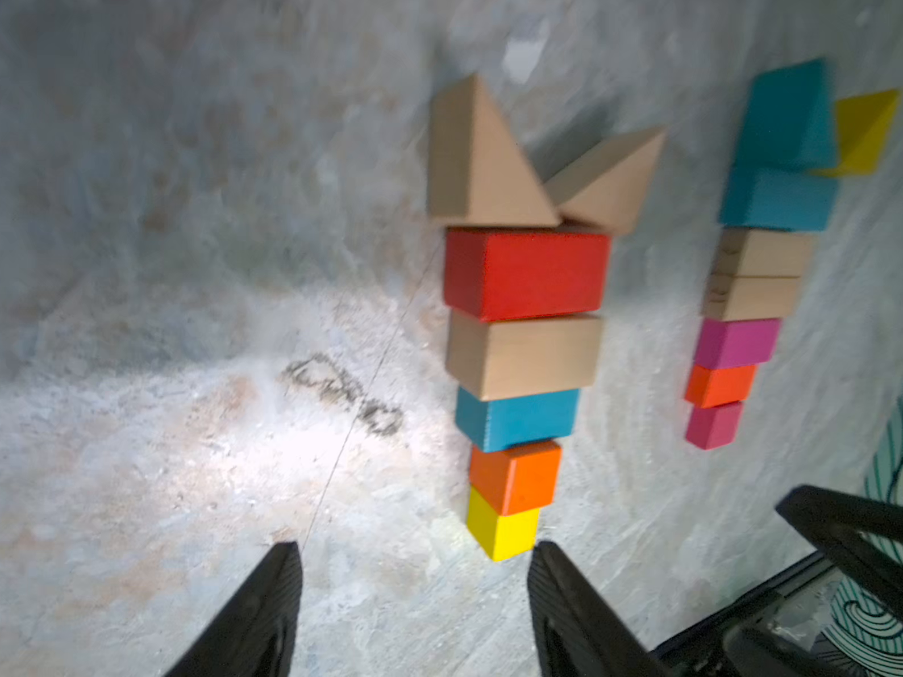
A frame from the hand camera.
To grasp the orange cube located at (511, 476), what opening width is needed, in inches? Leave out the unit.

1.5

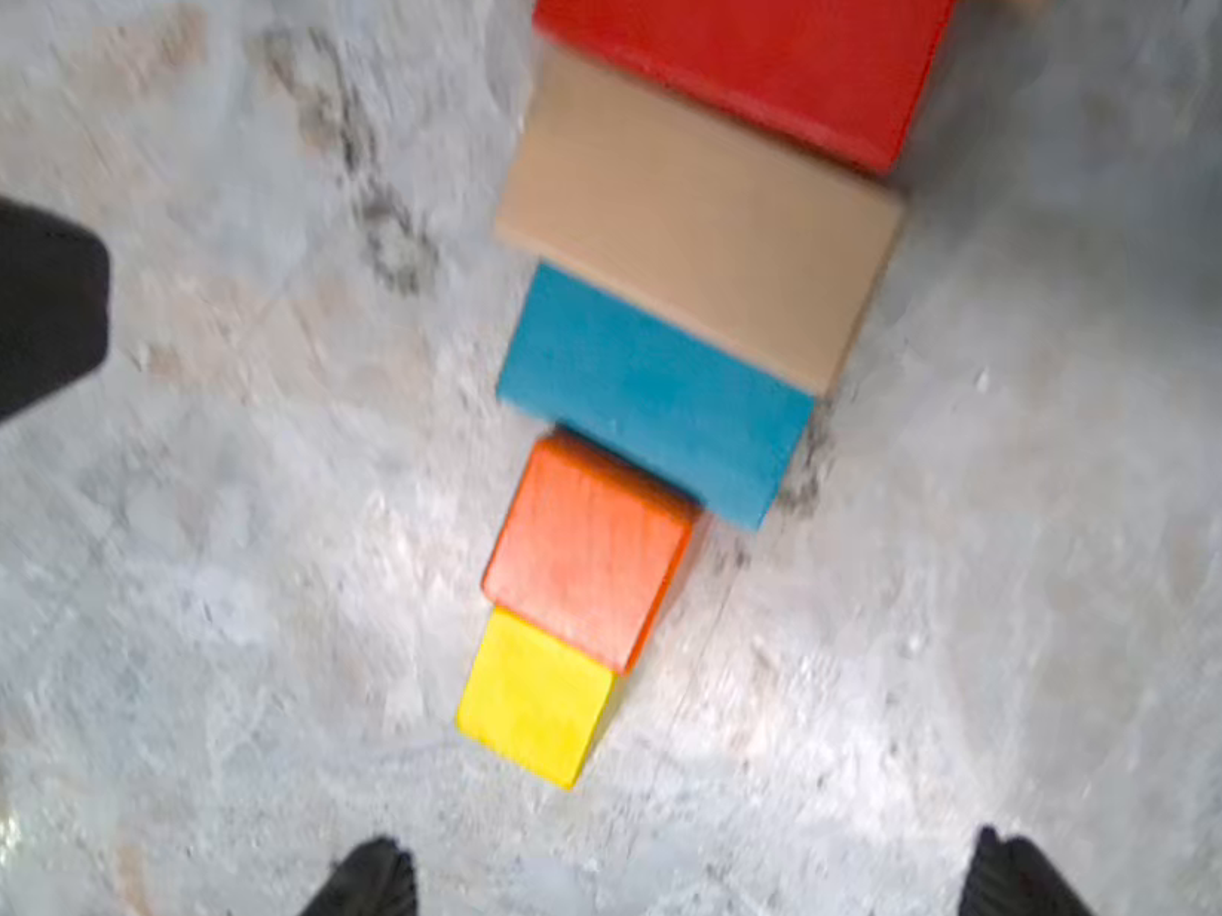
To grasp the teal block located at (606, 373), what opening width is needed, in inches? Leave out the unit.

0.9

